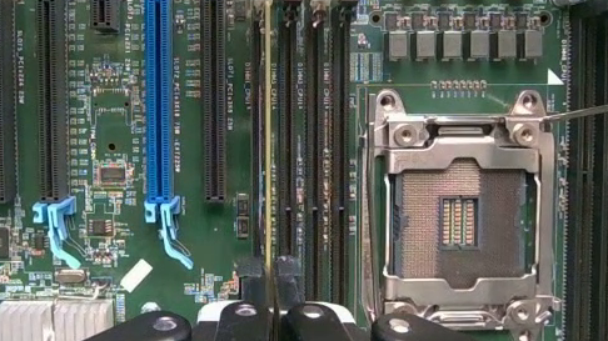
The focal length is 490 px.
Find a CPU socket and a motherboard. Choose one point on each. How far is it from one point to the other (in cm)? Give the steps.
CPU socket: at (459, 222), depth: about 19.2 cm
Motherboard: at (123, 54), depth: about 19.0 cm
Offset across the image: about 14.6 cm
Depth offset = 19.2 - 19.0 = 0.2 cm
Distance = sqrt(offset across the image^2 + depth offset^2) = sqrt(14.6^2 + 0.2^2) = 14.6 cm
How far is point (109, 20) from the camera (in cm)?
18.0
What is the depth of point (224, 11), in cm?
18.4
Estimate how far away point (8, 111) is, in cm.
18.5
